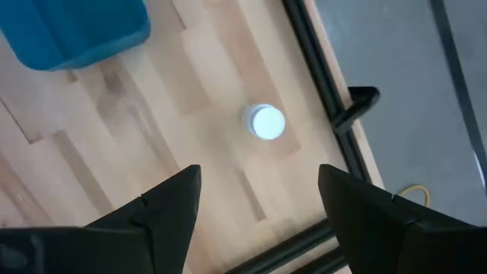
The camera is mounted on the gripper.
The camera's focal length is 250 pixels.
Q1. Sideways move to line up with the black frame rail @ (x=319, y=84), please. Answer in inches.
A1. right 3.7

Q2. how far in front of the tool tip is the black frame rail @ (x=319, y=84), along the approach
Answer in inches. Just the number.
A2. 9.5

